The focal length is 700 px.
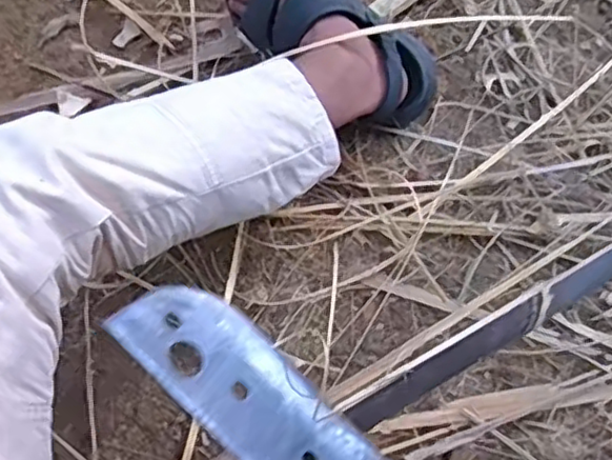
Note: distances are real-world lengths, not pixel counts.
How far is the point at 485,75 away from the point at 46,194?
516 mm

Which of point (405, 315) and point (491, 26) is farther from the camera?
point (491, 26)

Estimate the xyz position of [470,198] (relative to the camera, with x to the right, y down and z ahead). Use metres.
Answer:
(0.174, -0.033, 0.732)

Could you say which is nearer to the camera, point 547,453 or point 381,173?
point 547,453

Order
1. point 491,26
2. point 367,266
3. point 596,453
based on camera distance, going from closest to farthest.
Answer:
point 596,453
point 367,266
point 491,26

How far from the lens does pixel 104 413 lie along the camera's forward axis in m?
0.665

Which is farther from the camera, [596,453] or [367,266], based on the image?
[367,266]

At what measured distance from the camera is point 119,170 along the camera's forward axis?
0.517 metres

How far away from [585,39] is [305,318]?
47.2 centimetres

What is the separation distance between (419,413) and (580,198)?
0.939ft

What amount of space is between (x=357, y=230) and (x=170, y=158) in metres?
0.250

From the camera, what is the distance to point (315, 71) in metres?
0.656

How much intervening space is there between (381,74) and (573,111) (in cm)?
22.6

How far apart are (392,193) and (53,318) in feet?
1.230

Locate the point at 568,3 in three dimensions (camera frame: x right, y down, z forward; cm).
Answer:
(31.8, -27.4, 84.1)

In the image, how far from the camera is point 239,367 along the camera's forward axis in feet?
1.256

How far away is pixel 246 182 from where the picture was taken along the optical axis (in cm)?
58.6

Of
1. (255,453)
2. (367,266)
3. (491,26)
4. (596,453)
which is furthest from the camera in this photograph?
(491,26)

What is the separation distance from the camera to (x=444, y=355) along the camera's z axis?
1.440 feet

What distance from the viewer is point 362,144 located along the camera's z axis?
2.509ft

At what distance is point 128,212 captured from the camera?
52.4 centimetres

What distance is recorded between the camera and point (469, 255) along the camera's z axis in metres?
0.714

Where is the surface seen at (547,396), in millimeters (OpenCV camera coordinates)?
(227, 156, 644)
